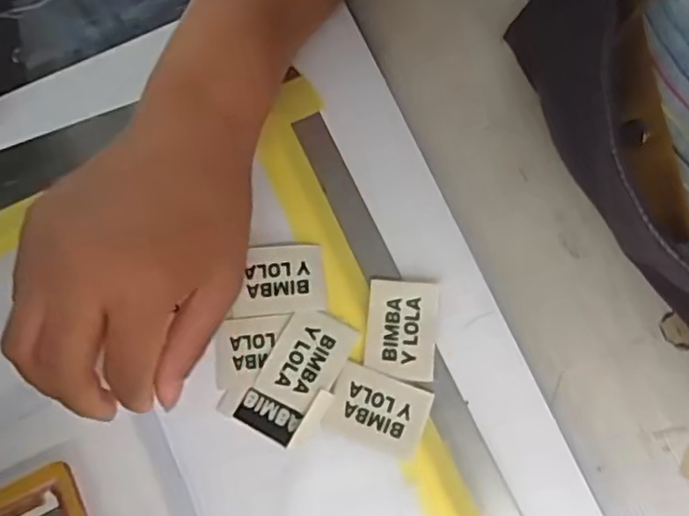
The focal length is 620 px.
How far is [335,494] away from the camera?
0.992ft

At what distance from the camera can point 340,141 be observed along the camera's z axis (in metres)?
0.347

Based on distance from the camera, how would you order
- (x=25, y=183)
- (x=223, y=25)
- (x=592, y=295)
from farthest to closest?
(x=25, y=183)
(x=592, y=295)
(x=223, y=25)

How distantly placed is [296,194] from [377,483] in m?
0.153

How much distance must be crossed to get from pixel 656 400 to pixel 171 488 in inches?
9.79

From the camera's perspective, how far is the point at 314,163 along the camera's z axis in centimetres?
34.2

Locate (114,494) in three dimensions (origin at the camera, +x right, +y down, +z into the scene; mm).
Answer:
(-111, 116, 318)

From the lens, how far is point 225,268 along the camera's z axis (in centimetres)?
27.5

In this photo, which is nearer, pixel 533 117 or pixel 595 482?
pixel 595 482

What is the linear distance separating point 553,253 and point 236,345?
17.4 cm

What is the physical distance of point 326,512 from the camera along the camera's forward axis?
0.302 m

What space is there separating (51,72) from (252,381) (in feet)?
0.720

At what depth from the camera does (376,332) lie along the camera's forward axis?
31.2 centimetres

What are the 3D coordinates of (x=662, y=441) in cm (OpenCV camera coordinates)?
(16.2, 9.4, 30.3)

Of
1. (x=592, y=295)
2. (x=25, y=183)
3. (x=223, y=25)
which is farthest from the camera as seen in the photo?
(x=25, y=183)

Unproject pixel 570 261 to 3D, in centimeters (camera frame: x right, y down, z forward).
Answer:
(12.3, 0.2, 32.6)

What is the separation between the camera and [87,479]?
32.1cm

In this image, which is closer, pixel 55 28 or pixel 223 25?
pixel 223 25

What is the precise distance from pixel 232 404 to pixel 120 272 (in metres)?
0.104

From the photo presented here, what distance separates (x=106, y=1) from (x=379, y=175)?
19.5 cm

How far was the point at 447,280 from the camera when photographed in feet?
1.025

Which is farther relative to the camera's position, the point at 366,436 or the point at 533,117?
the point at 533,117

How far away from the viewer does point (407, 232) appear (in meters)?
0.329
